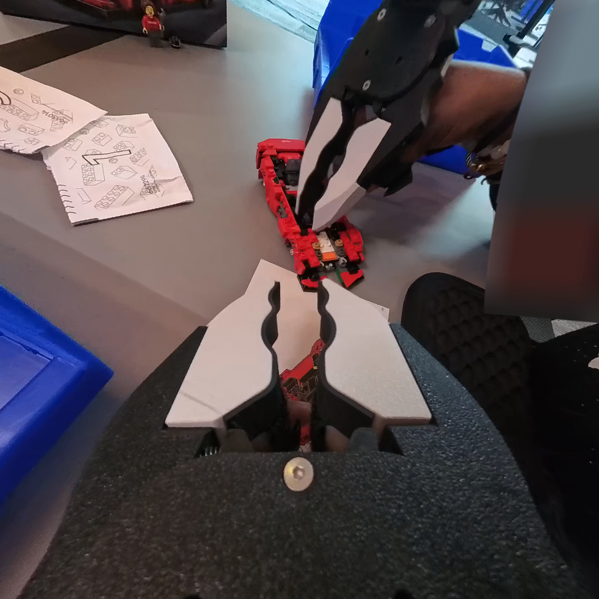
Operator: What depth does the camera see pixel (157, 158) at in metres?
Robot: 0.240
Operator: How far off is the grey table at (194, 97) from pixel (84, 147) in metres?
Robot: 0.156
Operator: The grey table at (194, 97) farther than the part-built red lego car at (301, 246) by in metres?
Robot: 0.097
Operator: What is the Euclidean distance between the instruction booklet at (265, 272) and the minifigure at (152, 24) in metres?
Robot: 0.383
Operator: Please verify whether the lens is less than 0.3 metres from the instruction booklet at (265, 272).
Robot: yep
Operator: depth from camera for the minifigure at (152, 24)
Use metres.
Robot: 0.325
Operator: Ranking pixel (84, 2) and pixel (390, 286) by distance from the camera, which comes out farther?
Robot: pixel (84, 2)
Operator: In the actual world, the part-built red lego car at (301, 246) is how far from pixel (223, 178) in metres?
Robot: 0.123
